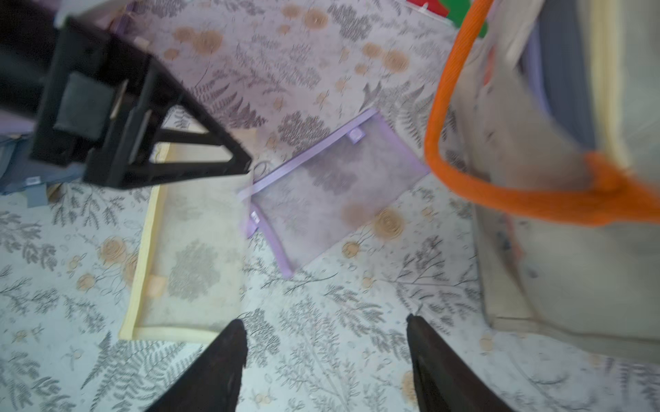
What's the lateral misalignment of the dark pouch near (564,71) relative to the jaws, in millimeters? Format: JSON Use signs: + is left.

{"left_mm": -176}

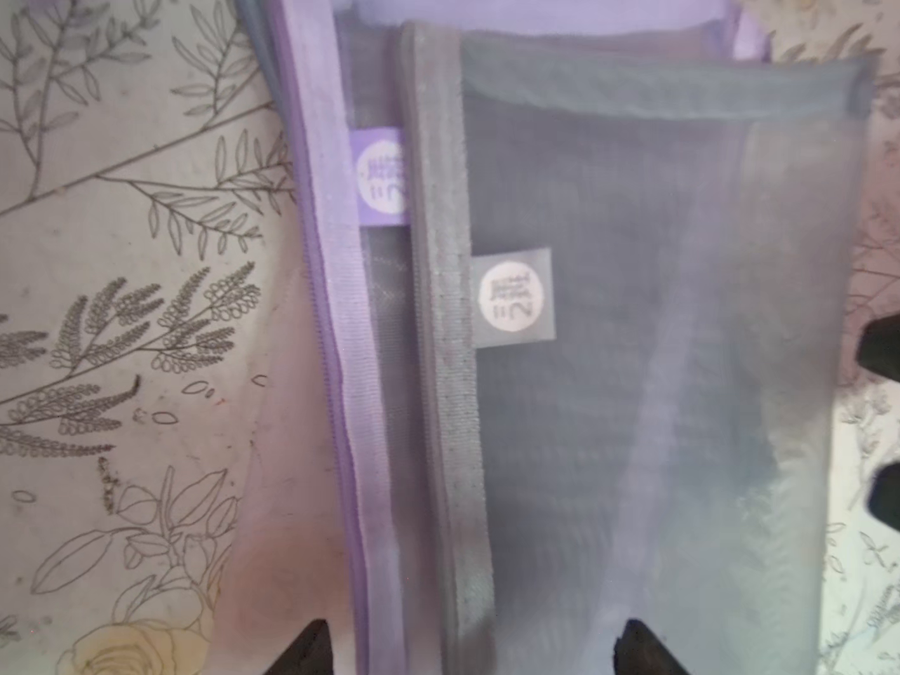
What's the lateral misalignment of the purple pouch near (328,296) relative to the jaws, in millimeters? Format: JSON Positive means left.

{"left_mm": 36}

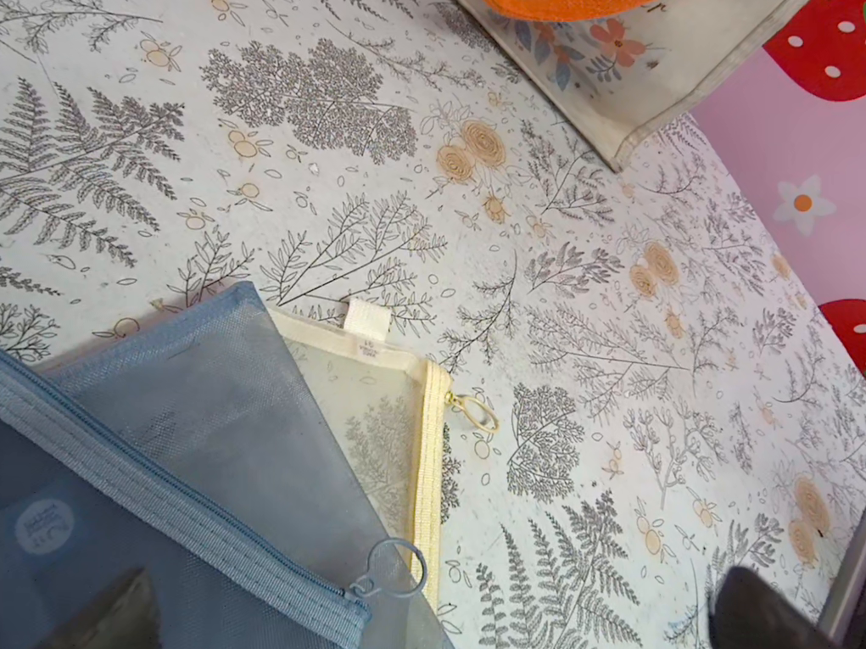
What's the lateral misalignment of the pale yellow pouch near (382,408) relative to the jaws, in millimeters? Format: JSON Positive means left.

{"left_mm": 29}

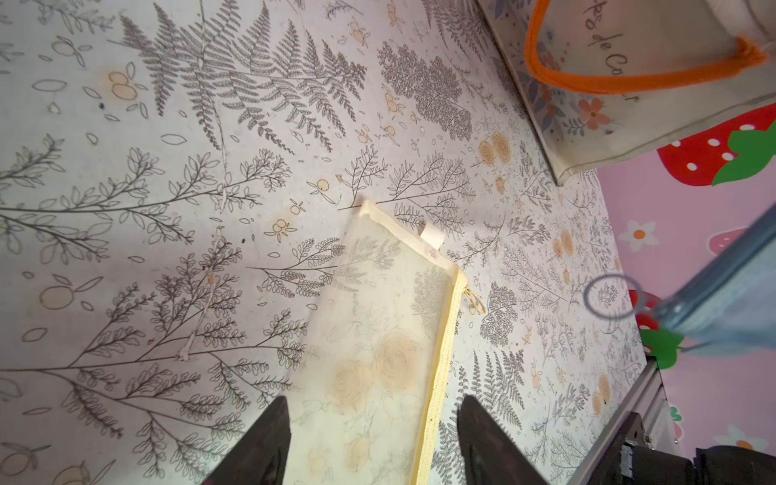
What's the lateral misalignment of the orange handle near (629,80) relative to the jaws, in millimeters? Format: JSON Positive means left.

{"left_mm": -242}

